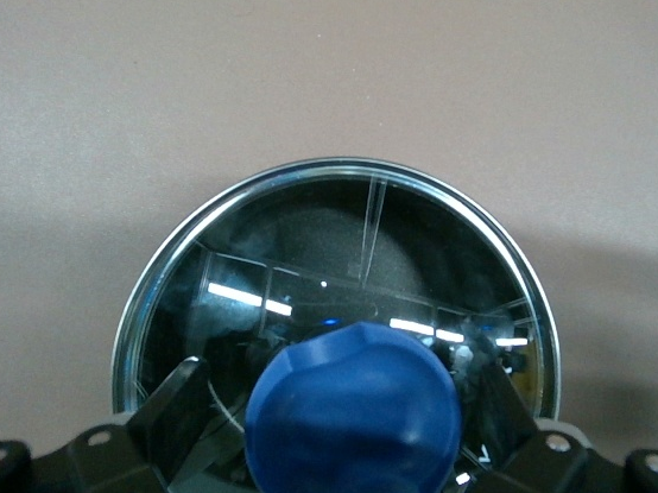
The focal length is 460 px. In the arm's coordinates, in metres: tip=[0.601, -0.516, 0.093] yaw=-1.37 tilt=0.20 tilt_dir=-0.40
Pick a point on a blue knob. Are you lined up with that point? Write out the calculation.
Blue knob: pixel (352, 414)
Spot straight below the gripper: (344, 390)
Gap right in the image: about 0.000 m
Gap up in the image: about 0.004 m
Image right, in the arm's axes = (cos(yaw), sin(yaw)) = (cos(-1.37), sin(-1.37)) = (0.199, -0.980)
Image up, in the arm's axes = (-sin(yaw), cos(yaw)) = (0.980, 0.199)
Move = gap right * image right + gap up * image up = 0.000 * (0.199, -0.980) + 0.004 * (0.980, 0.199) = (0.004, 0.001) m
Target = tip + move = (0.601, -0.516) + (0.004, 0.001) = (0.605, -0.515) m
Distance to move = sqrt(0.004^2 + 0.001^2) = 0.004 m
Lined up (within 0.02 m)? 0.004 < 0.02, so yes
